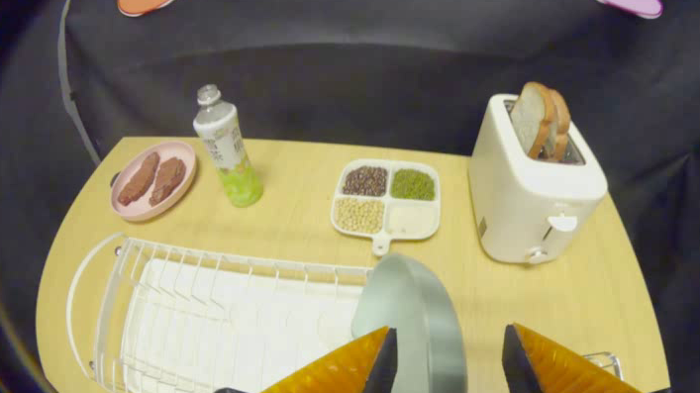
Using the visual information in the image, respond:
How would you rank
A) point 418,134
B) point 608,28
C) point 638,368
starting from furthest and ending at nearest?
point 418,134 → point 608,28 → point 638,368

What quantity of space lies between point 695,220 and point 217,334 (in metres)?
1.033

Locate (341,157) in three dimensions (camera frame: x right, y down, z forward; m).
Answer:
(-0.019, -0.083, 0.610)

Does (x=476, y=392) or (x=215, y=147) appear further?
(x=215, y=147)

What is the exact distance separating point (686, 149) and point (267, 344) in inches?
40.24

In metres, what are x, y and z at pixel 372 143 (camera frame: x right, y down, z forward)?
(0.045, -0.130, 0.674)

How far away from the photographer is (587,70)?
0.436m

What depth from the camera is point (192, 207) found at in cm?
52.5

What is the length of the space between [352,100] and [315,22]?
0.198 m

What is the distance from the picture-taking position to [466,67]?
50.5cm

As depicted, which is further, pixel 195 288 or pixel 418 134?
pixel 418 134

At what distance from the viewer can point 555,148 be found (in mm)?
325

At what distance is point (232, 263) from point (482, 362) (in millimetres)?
366

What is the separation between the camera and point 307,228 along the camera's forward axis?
0.480 meters

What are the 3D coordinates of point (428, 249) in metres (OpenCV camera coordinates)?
(0.110, 0.088, 0.441)

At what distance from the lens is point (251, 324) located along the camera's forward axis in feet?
1.201

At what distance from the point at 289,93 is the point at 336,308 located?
470 millimetres

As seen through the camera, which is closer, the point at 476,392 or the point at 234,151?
the point at 476,392

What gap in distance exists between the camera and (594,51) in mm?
402

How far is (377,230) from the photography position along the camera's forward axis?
0.449 metres

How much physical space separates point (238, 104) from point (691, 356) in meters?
1.274

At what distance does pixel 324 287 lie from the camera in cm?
39.8

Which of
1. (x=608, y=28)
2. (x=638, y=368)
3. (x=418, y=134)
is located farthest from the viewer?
(x=418, y=134)
